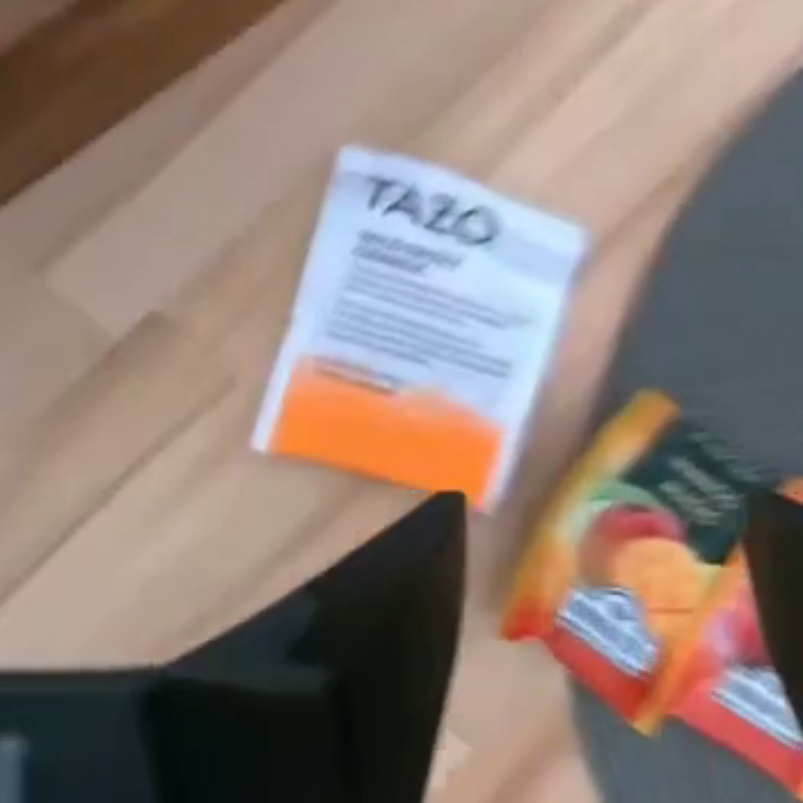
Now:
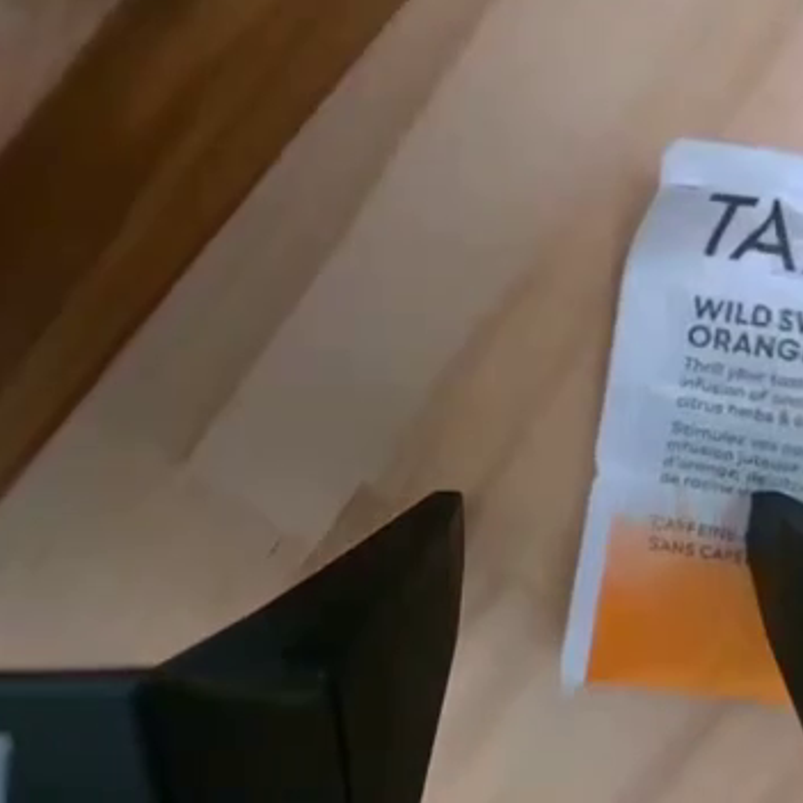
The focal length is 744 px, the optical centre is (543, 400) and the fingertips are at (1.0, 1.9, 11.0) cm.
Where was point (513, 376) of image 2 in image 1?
[253, 261]
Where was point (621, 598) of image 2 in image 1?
[298, 404]
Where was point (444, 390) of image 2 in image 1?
[208, 265]
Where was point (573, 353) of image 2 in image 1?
[289, 253]
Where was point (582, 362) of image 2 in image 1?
[293, 255]
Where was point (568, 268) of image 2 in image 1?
[299, 203]
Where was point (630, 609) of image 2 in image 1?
[303, 412]
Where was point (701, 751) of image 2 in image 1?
[345, 511]
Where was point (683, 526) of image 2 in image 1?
[339, 364]
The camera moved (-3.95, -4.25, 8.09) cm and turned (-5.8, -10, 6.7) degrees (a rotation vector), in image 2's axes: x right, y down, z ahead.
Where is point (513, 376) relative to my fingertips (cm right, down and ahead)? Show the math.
Match in image 1: (253, 261)
Lens distortion: small
Corrected for the turn = (253, 261) rotated by (5.8, 10, -6.7) degrees = (372, 217)
Shift in y = 217 − 376 = -159 px
Pixels from centre = 217 − 400 = -183 px
Depth = (focal length × move down − pixels from centre × move ahead) ÷ shift = (744 × (-4.25) − (-183) × 8.09) ÷ (-159) = (-3162 − (-1480.47)) ÷ (-159) = -1681.53 ÷ (-159) = 10.6 cm
Right of the camera = (x − centre x) × depth ÷ focal length = (513 − 543) × 10.6 ÷ 744 = -0.4 cm
Down from the camera = (y − centre y) × depth ÷ focal length = (376 − 400) × 10.6 ÷ 744 = -0.3 cm
From the fingertips = (right, down, depth) − fingertips = (-0.4, -0.3, 10.6) − (1.0, 1.9, 11.0) = (-1.4, -2.2, -0.4) cm
Between the fingers? no
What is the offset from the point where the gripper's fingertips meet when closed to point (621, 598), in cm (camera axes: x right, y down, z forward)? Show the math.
Match in image 1: (298, 404)
Lens distortion: small
Corrected for the turn = (298, 404) rotated by (5.8, 10, -6.7) degrees = (432, 350)
Shift in y = 350 − 598 = -248 px
Pixels from centre = 350 − 400 = -50 px
Depth = (focal length × move down − pixels from centre × move ahead) ÷ shift = (744 × (-4.25) − (-50) × 8.09) ÷ (-248) = (-3162 − (-404.5)) ÷ (-248) = -2757.5 ÷ (-248) = 11.1 cm
Right of the camera = (x − centre x) × depth ÷ focal length = (621 − 543) × 11.1 ÷ 744 = 1.2 cm
Down from the camera = (y − centre y) × depth ÷ focal length = (598 − 400) × 11.1 ÷ 744 = 3.0 cm
From the fingertips = (right, down, depth) − fingertips = (1.2, 3.0, 11.1) − (1.0, 1.9, 11.0) = (0.2, 1.1, 0.1) cm
Between the fingers? maybe
